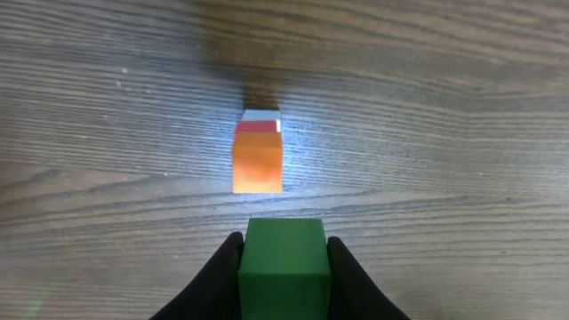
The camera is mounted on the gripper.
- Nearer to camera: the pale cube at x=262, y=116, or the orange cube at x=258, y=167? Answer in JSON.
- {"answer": "orange cube"}
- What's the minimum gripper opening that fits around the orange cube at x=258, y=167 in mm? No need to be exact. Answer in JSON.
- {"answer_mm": 25}
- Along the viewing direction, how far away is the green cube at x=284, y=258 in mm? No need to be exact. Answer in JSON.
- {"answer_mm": 85}
